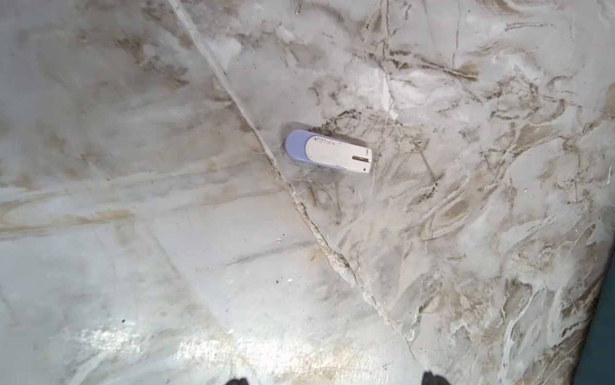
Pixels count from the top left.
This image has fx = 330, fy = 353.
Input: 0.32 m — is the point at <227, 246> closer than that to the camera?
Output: Yep.
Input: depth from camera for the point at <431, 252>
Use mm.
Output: Its depth is about 243 mm.
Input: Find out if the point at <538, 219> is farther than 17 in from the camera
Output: Nope.
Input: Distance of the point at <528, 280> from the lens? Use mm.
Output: I'd say 270 mm.
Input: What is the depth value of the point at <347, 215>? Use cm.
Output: Close to 22.4 cm.
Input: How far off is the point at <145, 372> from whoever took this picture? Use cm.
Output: 19.6 cm.
